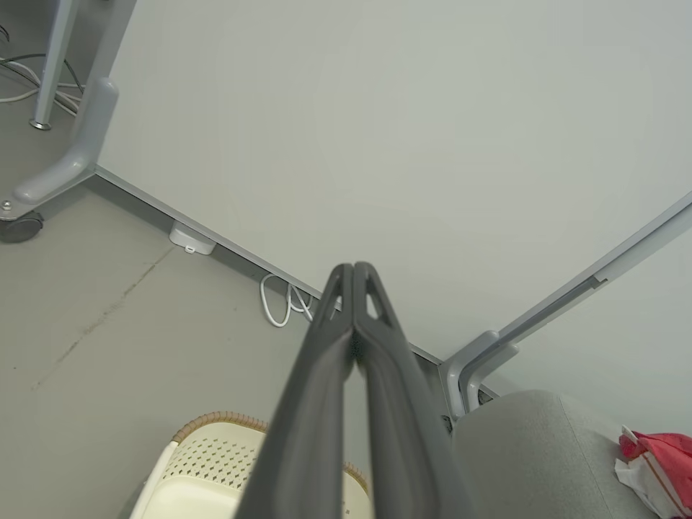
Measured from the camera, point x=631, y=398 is 100.0 centimeters away.
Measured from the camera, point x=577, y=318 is 83.8 centimeters away.
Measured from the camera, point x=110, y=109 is 62.3 centimeters away.
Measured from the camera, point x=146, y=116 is 62.9 centimeters away.
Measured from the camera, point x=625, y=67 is 52.8 centimeters away.
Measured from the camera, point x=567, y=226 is 69.8 centimeters away.
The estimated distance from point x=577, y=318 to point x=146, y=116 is 102.8 centimeters.
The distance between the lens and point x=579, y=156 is 61.6 centimeters.
